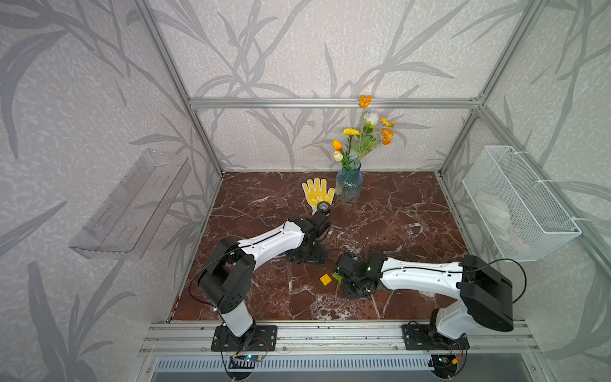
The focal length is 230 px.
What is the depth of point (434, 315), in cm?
67.6
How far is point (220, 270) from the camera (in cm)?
49.4
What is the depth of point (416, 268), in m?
0.52
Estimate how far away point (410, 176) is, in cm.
122.0
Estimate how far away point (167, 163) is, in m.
0.89
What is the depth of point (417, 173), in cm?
123.7
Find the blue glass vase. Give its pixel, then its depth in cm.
(348, 181), 104.0 cm
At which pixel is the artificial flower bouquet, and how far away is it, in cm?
(359, 145), 96.8 cm
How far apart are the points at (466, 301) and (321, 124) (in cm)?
85.9
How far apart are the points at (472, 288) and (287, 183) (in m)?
0.91
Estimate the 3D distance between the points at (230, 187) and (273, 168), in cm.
24.0
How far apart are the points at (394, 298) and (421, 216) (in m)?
0.40
